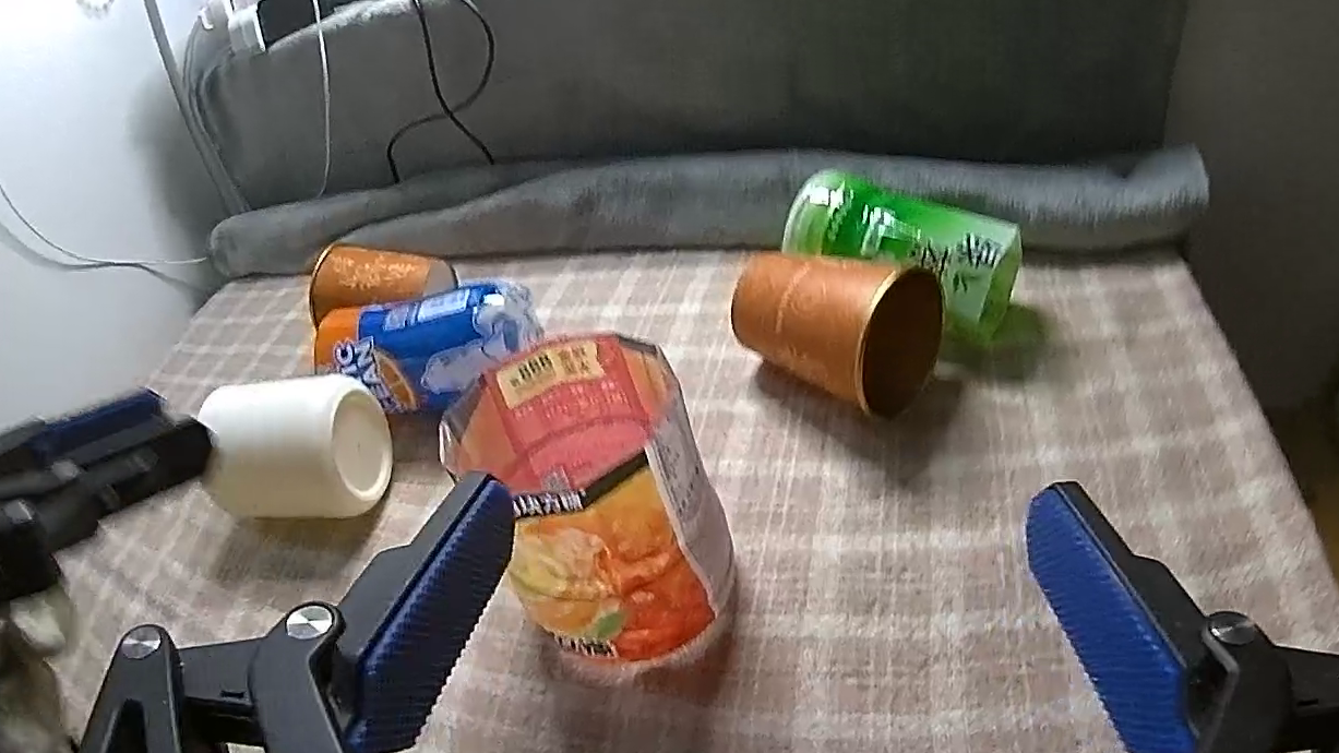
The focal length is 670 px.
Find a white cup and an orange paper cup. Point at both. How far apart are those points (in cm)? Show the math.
White cup: at (297, 444), depth ≈ 24.7 cm
Orange paper cup: at (860, 331), depth ≈ 26.2 cm
Offset across the image ≈ 25.5 cm
Depth offset = 26.2 − 24.7 = 1.5 cm
Straight-line distance = √(offset across the image² + depth offset²) = √(25.5² + 1.5²) = 25.5 cm
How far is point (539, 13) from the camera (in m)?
0.397
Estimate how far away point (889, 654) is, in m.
0.209
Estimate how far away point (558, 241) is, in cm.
44.4
